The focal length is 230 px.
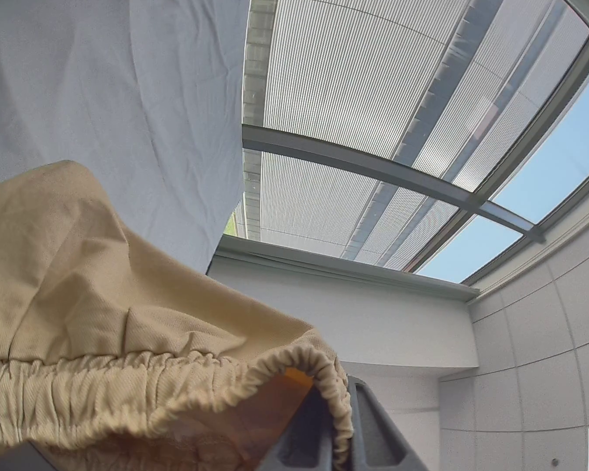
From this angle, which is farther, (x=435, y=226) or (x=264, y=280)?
(x=264, y=280)

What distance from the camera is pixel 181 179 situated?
732mm

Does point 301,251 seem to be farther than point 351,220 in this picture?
Yes

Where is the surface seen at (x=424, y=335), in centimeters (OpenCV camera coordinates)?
(121.2, 93.7, 178.1)

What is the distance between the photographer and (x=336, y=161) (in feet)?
4.25

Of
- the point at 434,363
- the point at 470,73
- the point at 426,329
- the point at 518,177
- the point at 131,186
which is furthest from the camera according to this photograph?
the point at 426,329

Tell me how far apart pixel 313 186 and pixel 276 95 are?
624 millimetres

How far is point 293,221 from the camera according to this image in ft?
5.97

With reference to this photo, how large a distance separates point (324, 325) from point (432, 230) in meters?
1.22

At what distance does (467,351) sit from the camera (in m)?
1.56

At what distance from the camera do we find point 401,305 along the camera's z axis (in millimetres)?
1943

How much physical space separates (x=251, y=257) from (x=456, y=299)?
86.37 inches

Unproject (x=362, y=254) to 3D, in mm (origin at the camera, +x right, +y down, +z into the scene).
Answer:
(615, 164, 1998)

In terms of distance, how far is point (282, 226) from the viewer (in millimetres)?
1882

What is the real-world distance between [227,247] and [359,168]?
124.0 cm

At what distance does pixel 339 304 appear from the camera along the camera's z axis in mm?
1906

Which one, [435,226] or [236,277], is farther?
[236,277]

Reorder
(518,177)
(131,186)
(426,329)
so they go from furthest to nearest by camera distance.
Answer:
(426,329)
(518,177)
(131,186)

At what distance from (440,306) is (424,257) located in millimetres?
615

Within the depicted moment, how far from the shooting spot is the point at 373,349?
5.578 ft

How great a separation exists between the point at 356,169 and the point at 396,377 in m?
1.93

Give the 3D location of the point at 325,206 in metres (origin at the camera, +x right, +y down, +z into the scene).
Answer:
(0.219, -0.216, 1.639)

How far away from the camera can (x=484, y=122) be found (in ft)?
3.03
